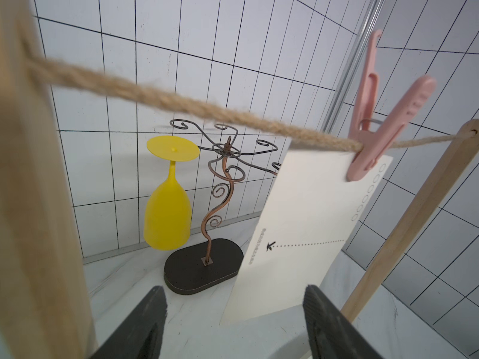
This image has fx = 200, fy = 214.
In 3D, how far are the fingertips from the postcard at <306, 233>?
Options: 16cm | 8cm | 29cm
8cm

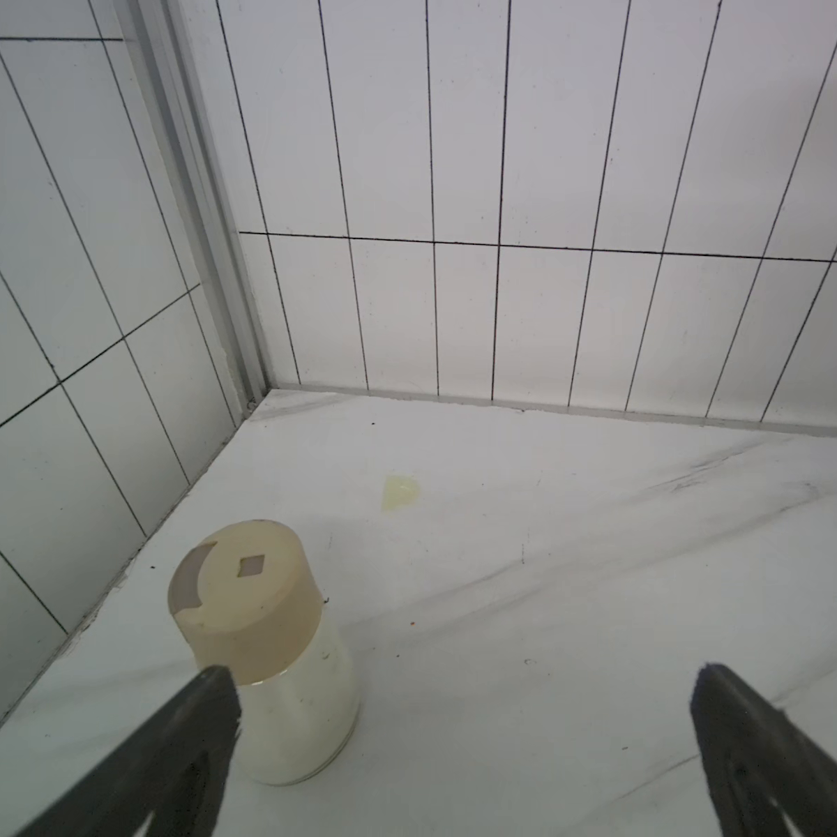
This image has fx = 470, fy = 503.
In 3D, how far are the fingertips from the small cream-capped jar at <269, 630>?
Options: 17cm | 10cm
10cm

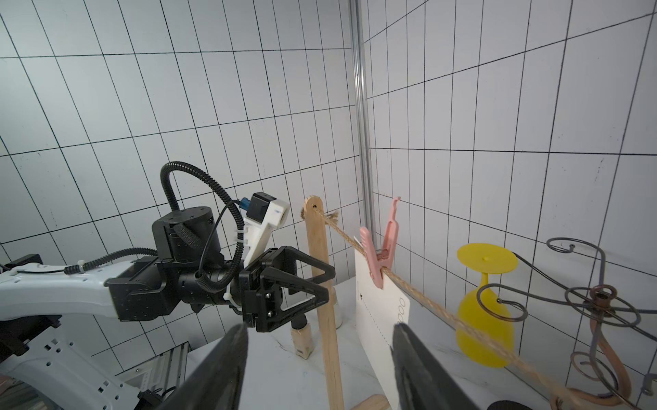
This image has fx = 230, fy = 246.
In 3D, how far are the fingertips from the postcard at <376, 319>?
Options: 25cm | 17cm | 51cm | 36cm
17cm

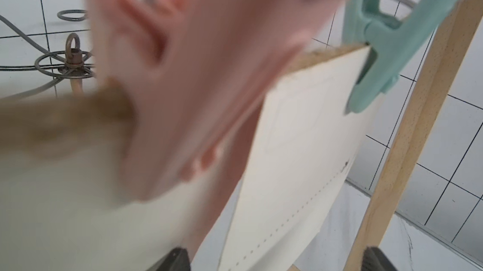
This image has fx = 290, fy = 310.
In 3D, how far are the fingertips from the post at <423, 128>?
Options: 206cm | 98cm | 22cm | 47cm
22cm

